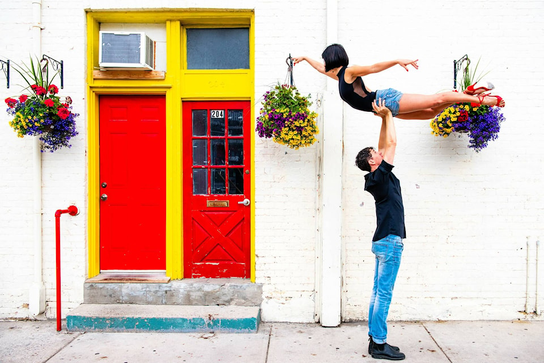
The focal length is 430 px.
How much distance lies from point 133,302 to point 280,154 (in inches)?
95.5

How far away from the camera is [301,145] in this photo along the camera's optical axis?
15.0ft

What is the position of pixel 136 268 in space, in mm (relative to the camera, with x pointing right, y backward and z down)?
(-1684, -5363, 1080)

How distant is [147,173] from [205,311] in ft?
5.96

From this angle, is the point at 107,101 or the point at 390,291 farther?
the point at 107,101

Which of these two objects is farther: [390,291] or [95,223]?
[95,223]

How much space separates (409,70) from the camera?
501 cm

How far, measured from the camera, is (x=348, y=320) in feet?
16.4

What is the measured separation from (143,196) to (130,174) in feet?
1.01

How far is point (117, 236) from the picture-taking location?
5.36m

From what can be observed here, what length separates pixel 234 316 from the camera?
4.69 meters

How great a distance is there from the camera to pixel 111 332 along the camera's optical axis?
4.70m

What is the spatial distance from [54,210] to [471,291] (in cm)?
497

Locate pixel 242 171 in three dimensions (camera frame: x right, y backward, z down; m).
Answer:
(-0.37, -5.30, -0.12)

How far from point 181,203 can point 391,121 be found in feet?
8.91

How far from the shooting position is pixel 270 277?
5031 millimetres

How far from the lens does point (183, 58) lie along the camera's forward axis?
5320 mm

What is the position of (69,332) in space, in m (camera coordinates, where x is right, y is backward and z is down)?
(-2.20, -4.70, 1.64)

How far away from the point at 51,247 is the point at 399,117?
4168mm

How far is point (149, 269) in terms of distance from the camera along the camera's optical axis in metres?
5.37
